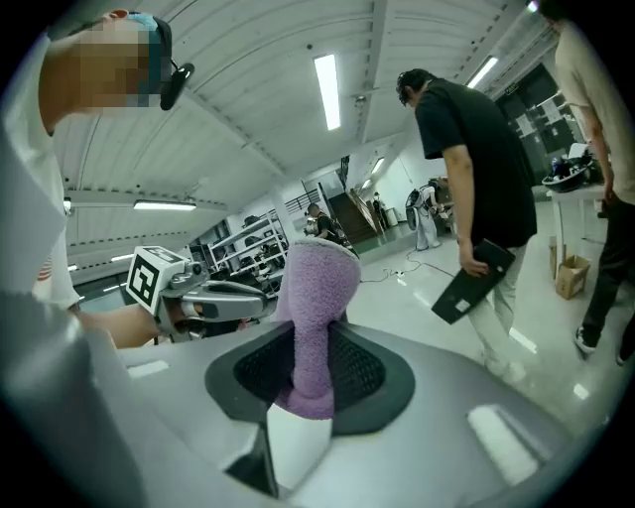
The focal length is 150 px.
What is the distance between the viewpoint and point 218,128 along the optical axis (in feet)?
4.628

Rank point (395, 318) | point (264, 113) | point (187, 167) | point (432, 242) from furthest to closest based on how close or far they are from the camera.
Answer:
point (432, 242), point (187, 167), point (264, 113), point (395, 318)

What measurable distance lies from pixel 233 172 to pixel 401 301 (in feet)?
12.456

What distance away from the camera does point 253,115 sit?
5.406ft

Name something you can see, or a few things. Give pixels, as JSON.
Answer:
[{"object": "cloth", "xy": [317, 299]}]

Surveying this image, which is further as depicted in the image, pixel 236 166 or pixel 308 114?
pixel 236 166

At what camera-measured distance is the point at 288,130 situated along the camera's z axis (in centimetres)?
229.4

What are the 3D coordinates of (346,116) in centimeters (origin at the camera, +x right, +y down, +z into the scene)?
(66.2, -261.0, 234.3)

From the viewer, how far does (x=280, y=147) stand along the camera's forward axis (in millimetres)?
2704

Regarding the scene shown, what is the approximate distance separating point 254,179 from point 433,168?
4368 mm

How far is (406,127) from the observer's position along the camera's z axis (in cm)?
283.5

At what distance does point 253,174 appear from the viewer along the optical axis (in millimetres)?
3250

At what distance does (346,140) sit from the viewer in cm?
324.8

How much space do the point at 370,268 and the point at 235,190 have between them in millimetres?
3924

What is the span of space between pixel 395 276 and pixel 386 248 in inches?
51.60

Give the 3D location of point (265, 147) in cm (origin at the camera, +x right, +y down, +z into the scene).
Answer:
(-91.5, -198.0, 251.1)

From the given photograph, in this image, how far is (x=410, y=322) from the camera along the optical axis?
1.208 metres

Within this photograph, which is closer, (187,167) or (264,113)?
(264,113)
